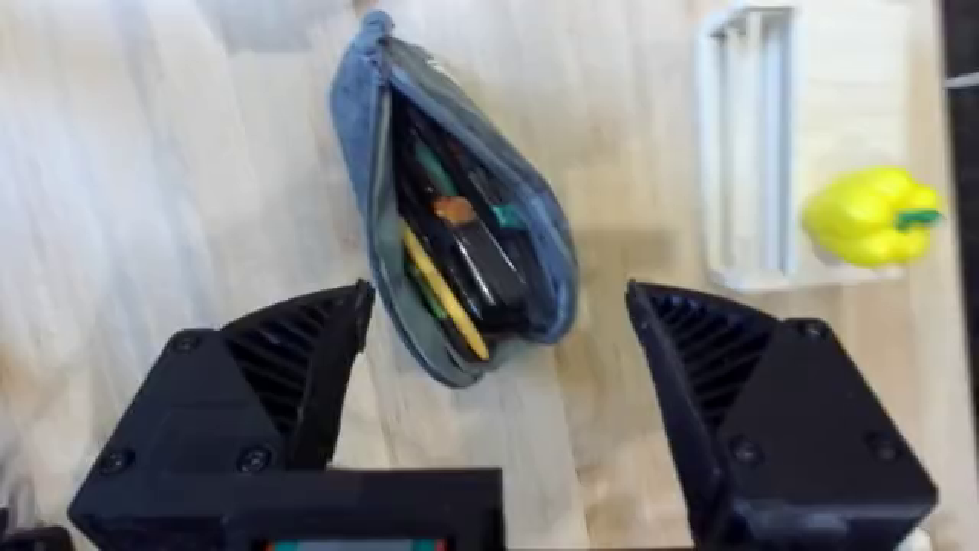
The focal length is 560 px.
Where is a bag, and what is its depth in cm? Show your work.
Location: (470, 250)
Edge pixels: (359, 31), (518, 350)
Size in pixels = √((518 − 359)² + (350 − 31)²) = 356 px
Actual size ≈ 23.1 cm
Distance from the camera = focal length × actual size ÷ size in pixels = 560 × 23.1 ÷ 356 = 36.3 cm
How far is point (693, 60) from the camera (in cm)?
40.1
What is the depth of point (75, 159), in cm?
39.4
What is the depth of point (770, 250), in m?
0.37
